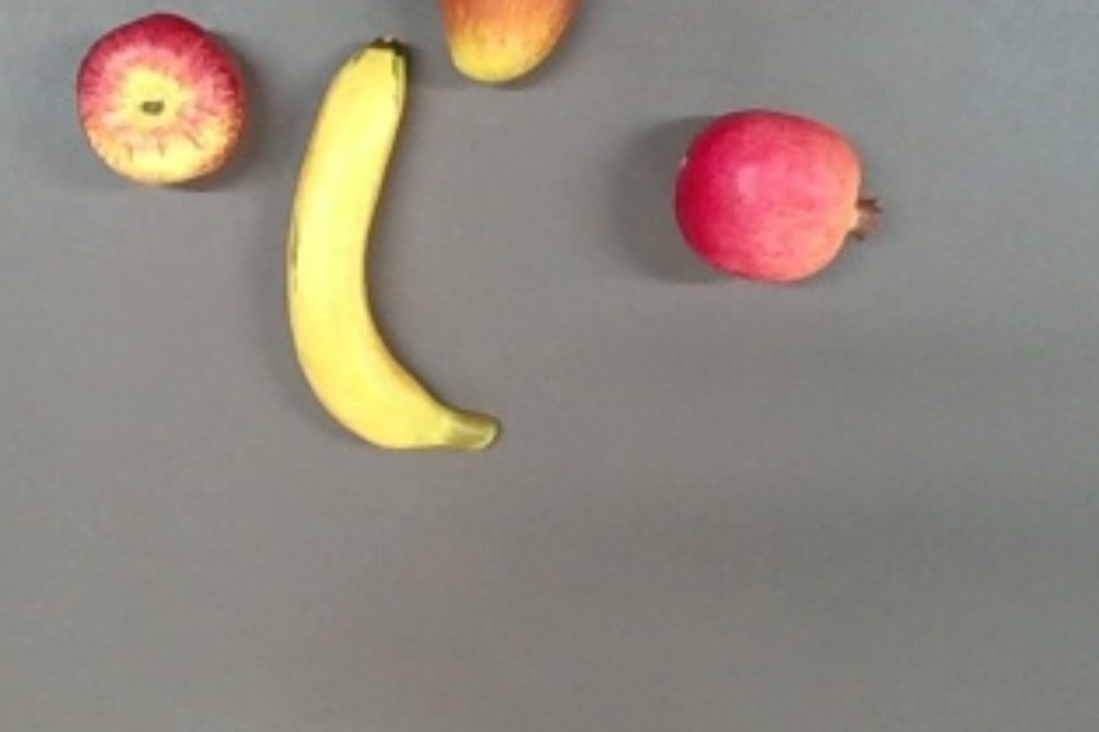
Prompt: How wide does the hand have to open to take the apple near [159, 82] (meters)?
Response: approximately 0.071 m

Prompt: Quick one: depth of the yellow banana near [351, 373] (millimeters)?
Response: approximately 614 mm

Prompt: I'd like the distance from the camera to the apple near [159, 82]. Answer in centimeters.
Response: approximately 56.8 cm

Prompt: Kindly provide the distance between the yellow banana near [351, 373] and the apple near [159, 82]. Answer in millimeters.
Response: approximately 152 mm

